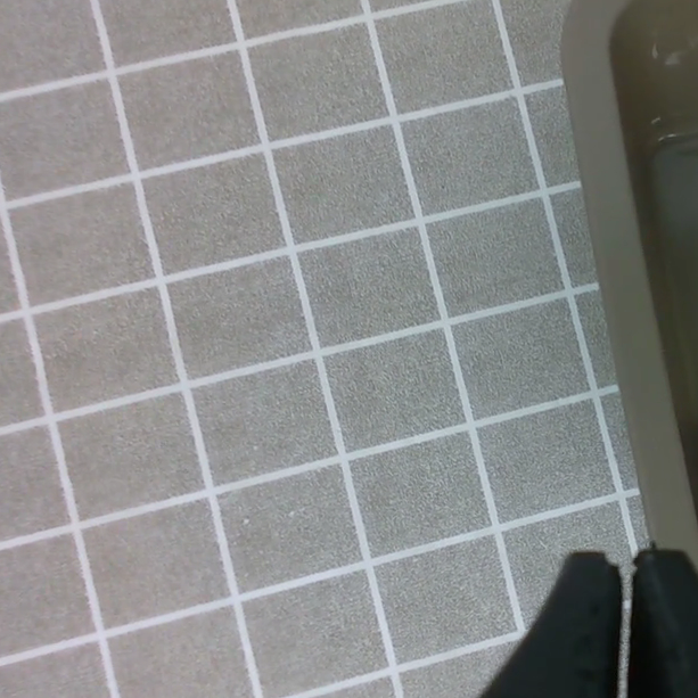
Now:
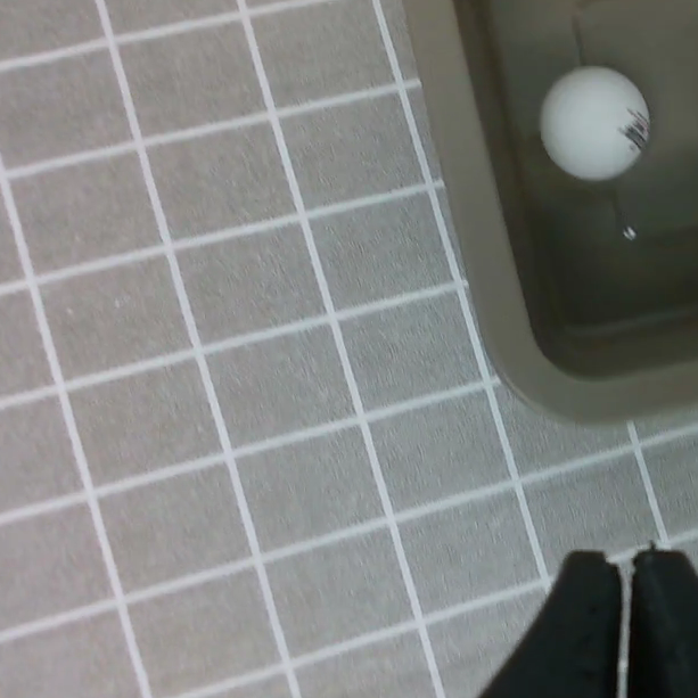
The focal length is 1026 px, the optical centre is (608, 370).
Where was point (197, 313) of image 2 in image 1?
[368, 525]
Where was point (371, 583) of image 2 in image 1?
out of view
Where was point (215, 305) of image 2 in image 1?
[385, 516]
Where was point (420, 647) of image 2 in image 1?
out of view
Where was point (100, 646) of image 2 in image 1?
out of view
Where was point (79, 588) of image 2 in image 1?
out of view
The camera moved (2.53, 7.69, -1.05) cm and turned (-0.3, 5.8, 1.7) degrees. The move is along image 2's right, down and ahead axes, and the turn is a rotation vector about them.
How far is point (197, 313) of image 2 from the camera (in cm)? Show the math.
In image 1: (368, 525)
Lens distortion: small
Corrected for the turn = (368, 525) rotated by (0.3, -5.8, -1.7) degrees = (260, 533)
Disparity in y = 533 - 313 = 220 px
Pixels from centre = 533 - 370 = 163 px
Depth = (focal length * move down - pixels from centre * move ahead) / disparity = (1026 * 7.69 - 163 * (-1.05)) / 220 = (7889.94 - (-171.15)) / 220 = 8061.09 / 220 = 36.6 cm
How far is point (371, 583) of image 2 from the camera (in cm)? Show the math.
In image 1: out of view, so can't triangulate
Depth ~ 37.2 cm
